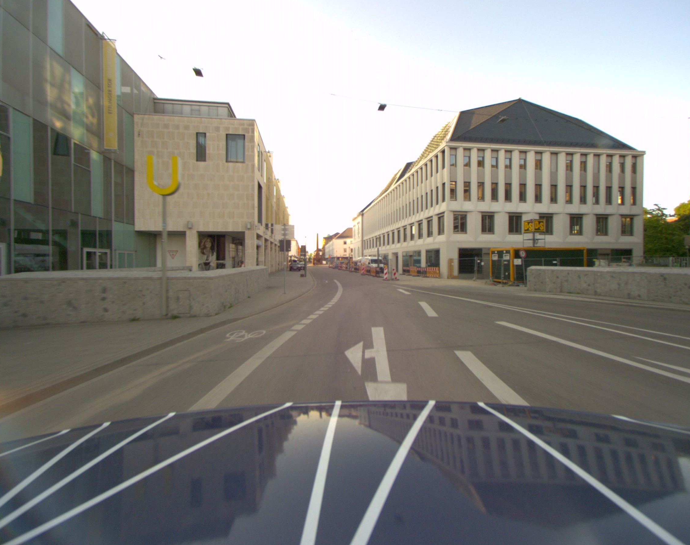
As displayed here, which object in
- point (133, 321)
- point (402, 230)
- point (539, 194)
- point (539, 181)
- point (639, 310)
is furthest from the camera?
point (402, 230)

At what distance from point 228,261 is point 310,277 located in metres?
8.29

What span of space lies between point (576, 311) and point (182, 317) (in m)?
11.9

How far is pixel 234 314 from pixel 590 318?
10.4 meters

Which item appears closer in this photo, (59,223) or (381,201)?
(59,223)

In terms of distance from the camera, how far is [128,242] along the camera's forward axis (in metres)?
21.9

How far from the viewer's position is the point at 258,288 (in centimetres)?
1411

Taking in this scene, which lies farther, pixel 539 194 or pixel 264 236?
pixel 539 194

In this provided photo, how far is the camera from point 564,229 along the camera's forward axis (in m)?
28.2

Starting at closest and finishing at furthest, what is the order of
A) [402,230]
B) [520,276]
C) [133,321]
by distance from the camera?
[133,321], [520,276], [402,230]

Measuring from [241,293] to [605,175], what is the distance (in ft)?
122

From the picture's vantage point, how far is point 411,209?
3543 centimetres

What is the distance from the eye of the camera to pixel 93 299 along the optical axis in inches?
272

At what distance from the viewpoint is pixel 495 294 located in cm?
1445

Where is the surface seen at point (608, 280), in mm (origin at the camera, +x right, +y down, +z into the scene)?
(10811, 313, 11635)

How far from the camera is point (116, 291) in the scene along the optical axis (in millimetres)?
6969

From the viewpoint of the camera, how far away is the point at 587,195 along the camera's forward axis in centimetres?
2873

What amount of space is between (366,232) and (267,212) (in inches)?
1404

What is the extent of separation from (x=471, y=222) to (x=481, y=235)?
174 cm

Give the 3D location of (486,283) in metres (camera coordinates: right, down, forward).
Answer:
(11.24, 0.87, 22.38)

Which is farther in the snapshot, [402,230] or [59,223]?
[402,230]

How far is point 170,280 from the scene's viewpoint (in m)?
7.29

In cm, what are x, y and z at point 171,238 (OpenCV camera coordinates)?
(-1666, -325, 2615)
